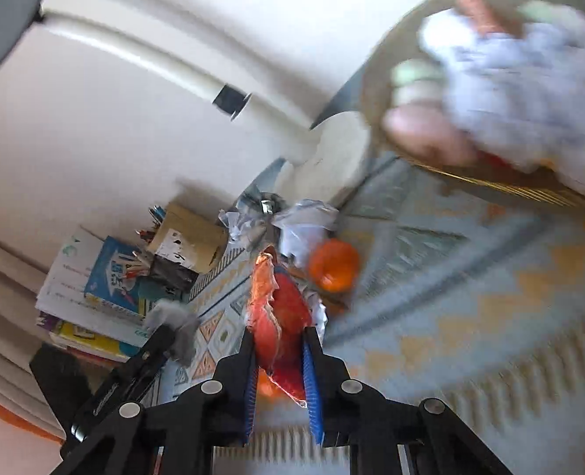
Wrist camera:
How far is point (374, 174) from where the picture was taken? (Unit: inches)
9.3in

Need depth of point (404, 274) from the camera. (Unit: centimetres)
16.7cm

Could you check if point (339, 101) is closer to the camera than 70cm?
yes

